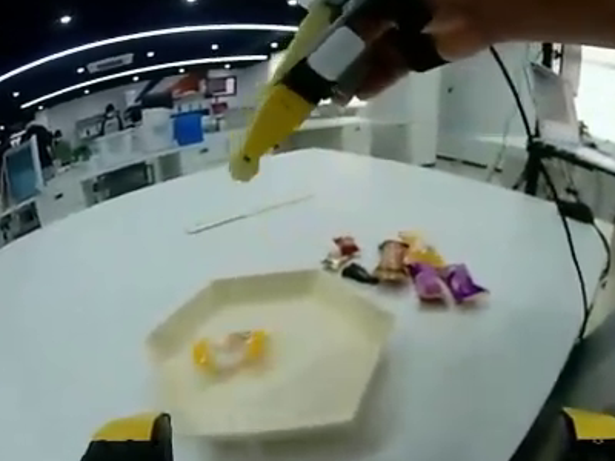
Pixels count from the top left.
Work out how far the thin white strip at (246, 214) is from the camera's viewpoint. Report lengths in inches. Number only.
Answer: 25.5
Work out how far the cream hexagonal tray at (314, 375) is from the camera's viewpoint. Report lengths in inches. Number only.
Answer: 9.6
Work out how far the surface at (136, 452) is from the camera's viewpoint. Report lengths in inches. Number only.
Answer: 2.6
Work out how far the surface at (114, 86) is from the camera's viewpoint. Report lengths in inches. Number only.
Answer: 213.7
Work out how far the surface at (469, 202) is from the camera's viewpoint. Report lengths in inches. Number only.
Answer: 26.0
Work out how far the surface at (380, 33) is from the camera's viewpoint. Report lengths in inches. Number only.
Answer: 7.1
